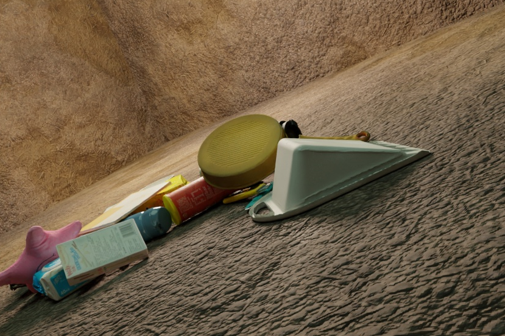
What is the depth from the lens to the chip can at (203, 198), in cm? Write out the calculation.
Opposite edges: (173, 223), (234, 189)
Real size across the view ≈ 15.1 cm
Size in pixels = √((234 - 173)² + (223 - 189)²) = 70 px
Focal length ≈ 560 px
Distance from the camera = focal length · real size / size in pixels = 560 · 15.1 / 70 = 120.8 cm
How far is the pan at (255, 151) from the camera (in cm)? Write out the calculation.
Opposite edges: (218, 188), (364, 132)
Real size across the view ≈ 32.5 cm
Size in pixels = √((364 - 218)² + (188 - 132)²) = 156 px
Distance from the camera = focal length · real size / size in pixels = 560 · 32.5 / 156 = 116.7 cm
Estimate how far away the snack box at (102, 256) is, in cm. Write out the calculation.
Opposite edges: (61, 265), (142, 236)
Real size across the view ≈ 16.2 cm
Size in pixels = √((142 - 61)² + (265 - 236)²) = 86 px
Distance from the camera = focal length · real size / size in pixels = 560 · 16.2 / 86 = 105.5 cm
